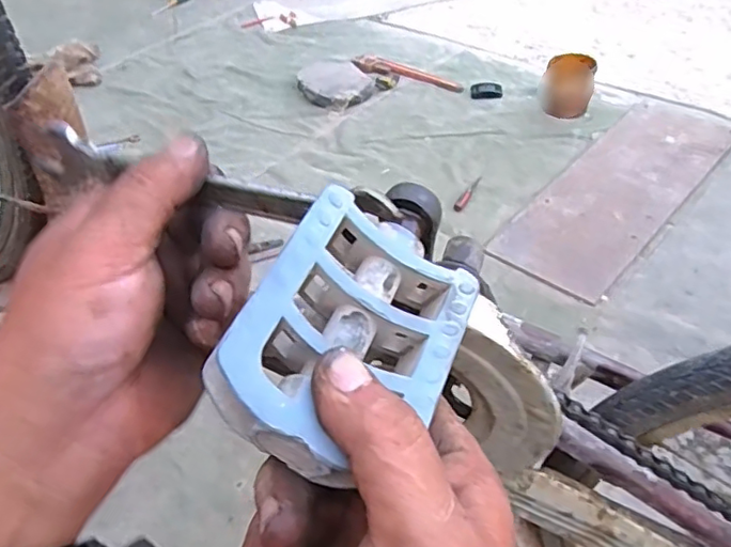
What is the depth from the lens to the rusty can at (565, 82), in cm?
164.0
